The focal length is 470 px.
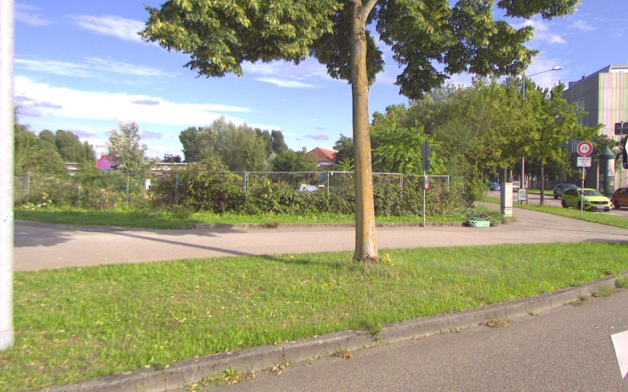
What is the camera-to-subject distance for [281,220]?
15.1 m

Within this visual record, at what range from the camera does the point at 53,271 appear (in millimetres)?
7295

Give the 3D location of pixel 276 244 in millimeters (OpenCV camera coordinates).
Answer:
(-824, 1040, 10511)

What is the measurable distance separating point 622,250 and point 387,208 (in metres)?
10.1

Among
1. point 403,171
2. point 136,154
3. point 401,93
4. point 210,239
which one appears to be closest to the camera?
point 401,93

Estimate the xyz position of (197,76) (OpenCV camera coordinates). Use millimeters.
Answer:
(-1555, -1545, 6273)

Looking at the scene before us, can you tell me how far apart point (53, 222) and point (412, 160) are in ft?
51.0

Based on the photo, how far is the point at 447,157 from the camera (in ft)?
74.2

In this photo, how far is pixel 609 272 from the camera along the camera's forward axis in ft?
25.4

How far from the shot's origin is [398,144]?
74.0 ft

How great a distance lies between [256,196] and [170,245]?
390 inches

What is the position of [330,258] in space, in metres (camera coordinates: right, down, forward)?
(0.32, 1.14, 8.97)

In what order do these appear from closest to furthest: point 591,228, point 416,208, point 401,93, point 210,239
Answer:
point 401,93 < point 210,239 < point 591,228 < point 416,208

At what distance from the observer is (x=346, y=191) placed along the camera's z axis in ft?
67.1

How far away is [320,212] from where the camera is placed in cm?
1933

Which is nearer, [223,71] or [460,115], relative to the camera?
[223,71]

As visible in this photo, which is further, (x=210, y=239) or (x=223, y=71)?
(x=210, y=239)

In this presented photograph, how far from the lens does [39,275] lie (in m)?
7.02

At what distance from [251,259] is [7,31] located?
5473 mm

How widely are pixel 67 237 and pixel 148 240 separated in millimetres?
1806

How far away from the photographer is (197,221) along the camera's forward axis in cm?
1403

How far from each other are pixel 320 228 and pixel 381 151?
974 cm

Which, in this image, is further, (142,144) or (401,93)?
(142,144)
